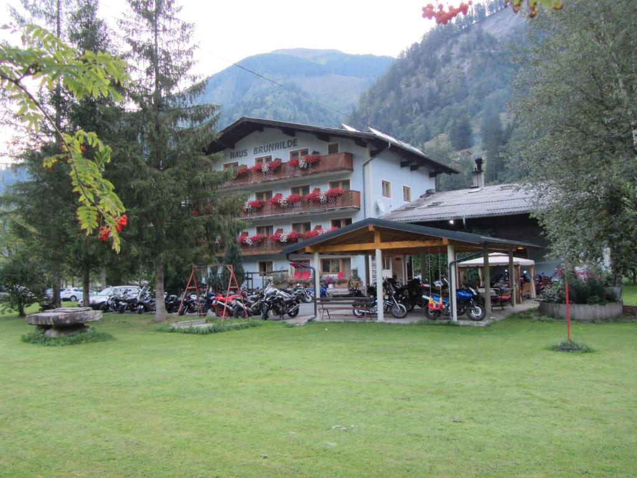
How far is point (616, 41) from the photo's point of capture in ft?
41.2

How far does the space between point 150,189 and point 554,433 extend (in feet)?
48.1

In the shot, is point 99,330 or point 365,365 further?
point 99,330

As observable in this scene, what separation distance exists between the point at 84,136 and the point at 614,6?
1384 cm

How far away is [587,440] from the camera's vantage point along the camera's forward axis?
4.16 m

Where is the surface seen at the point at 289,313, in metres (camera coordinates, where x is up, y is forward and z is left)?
(-2.46, 16.83, 0.95)

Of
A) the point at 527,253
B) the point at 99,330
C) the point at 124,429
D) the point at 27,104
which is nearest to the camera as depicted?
the point at 27,104

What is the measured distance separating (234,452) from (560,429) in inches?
110

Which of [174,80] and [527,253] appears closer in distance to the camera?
[174,80]

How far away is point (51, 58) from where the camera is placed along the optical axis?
230cm

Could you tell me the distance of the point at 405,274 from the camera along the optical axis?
28.0 m

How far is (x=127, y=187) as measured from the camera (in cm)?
1684

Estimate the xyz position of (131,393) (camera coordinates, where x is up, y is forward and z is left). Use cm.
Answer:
(-189, 628, 229)

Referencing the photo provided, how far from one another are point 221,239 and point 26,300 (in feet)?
31.2

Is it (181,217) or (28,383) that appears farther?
(181,217)

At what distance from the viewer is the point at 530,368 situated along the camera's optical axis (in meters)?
7.36

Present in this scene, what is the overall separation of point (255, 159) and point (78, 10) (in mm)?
15537

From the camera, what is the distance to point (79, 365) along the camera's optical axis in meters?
8.66

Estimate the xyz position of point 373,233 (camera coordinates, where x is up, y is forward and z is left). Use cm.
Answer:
(16, 1524, -164)

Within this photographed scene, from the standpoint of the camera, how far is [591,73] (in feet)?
42.9

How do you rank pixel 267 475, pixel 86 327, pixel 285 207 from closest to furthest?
pixel 267 475 → pixel 86 327 → pixel 285 207

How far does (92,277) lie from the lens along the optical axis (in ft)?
131

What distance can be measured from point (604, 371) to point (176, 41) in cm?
1676
